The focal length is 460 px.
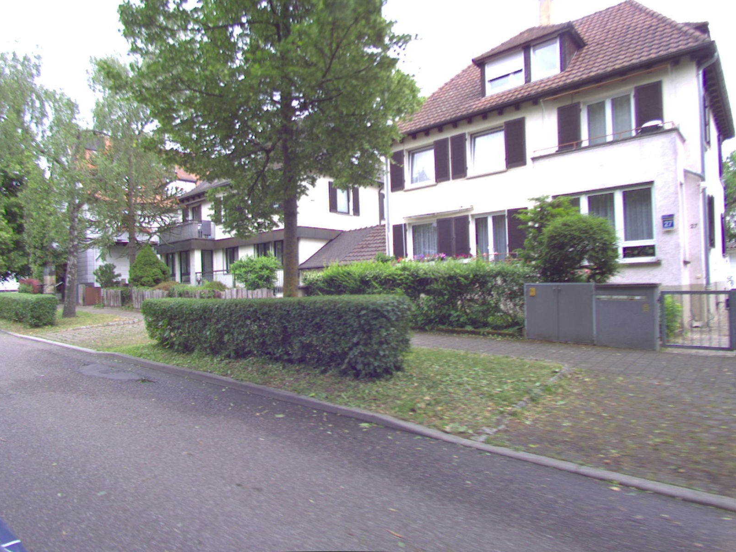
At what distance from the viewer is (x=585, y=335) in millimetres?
8777

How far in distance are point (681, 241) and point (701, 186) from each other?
1881mm

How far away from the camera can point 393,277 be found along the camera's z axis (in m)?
11.7

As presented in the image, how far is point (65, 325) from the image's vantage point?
49.2 feet

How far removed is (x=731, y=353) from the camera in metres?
7.79

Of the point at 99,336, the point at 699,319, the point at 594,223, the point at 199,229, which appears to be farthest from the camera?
the point at 199,229

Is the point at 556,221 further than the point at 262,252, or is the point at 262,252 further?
the point at 262,252

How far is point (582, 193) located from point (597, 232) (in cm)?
438

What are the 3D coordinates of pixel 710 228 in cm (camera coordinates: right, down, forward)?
(865, -117, 1225)

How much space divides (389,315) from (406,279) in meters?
5.83

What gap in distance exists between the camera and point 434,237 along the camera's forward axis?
57.2 ft

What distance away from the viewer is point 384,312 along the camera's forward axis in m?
5.69

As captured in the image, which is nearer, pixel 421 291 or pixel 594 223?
pixel 594 223

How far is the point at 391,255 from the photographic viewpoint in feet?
59.3

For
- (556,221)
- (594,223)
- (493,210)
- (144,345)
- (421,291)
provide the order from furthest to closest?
(493,210)
(421,291)
(144,345)
(556,221)
(594,223)

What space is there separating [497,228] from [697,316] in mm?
8439

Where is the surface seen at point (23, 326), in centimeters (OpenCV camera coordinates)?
(-1150, 163, 1458)

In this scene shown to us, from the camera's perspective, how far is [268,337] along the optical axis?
7287mm

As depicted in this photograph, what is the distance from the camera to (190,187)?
35.2 m

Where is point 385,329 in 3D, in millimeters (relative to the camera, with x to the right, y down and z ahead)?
(211, 648, 5755)

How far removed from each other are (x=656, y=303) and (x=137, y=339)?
11.6 meters

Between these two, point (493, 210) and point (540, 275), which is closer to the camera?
point (540, 275)

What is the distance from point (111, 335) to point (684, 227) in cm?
1529
